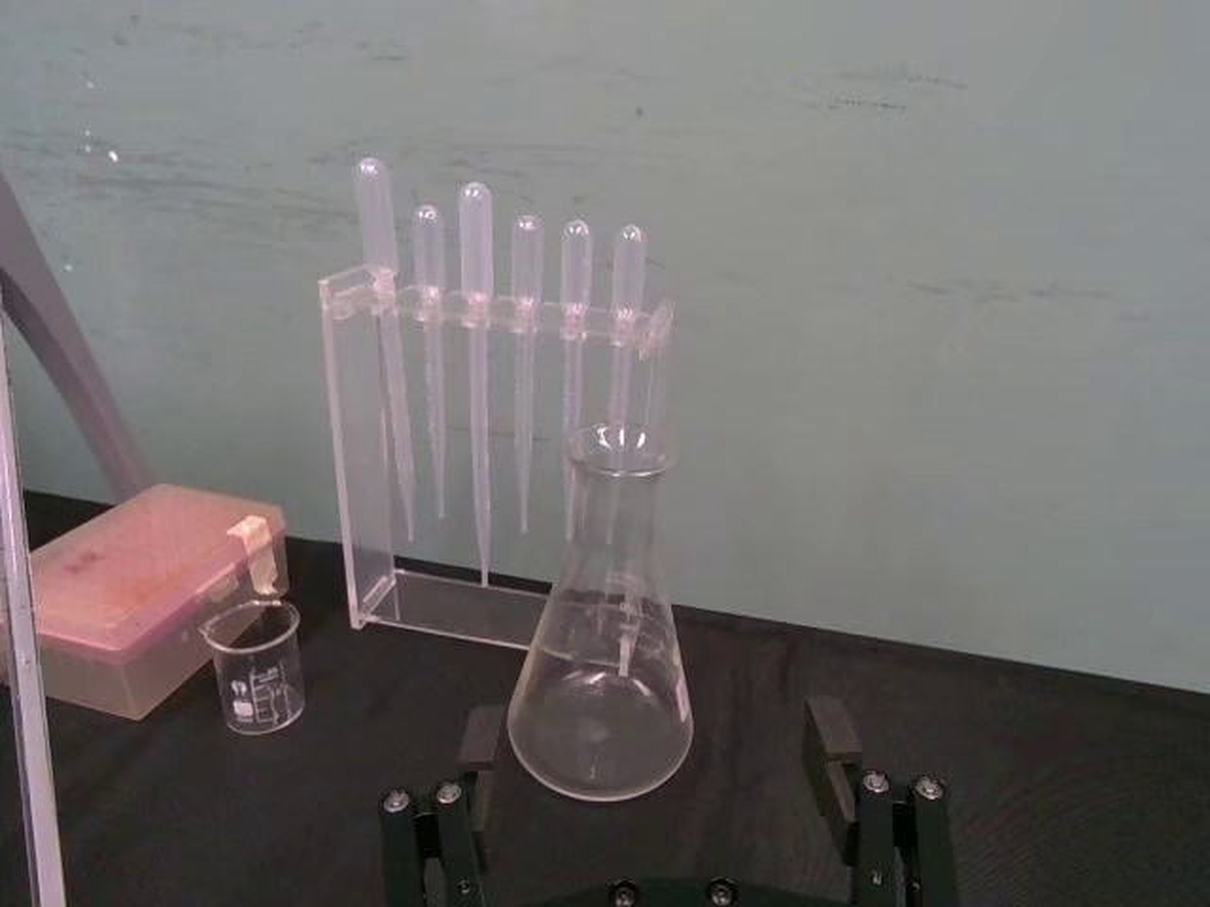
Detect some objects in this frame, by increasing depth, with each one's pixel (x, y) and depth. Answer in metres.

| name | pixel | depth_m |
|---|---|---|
| glass erlenmeyer flask | [600, 709] | 0.312 |
| plastic transfer pipette | [630, 244] | 0.316 |
| plastic transfer pipette | [371, 178] | 0.320 |
| small glass beaker | [254, 647] | 0.320 |
| plastic transfer pipette | [475, 201] | 0.321 |
| plastic transfer pipette | [526, 231] | 0.323 |
| plastic transfer pipette | [575, 271] | 0.327 |
| plastic transfer pipette | [428, 225] | 0.332 |
| pink plastic box | [121, 599] | 0.335 |
| clear acrylic pipette rack | [386, 337] | 0.357 |

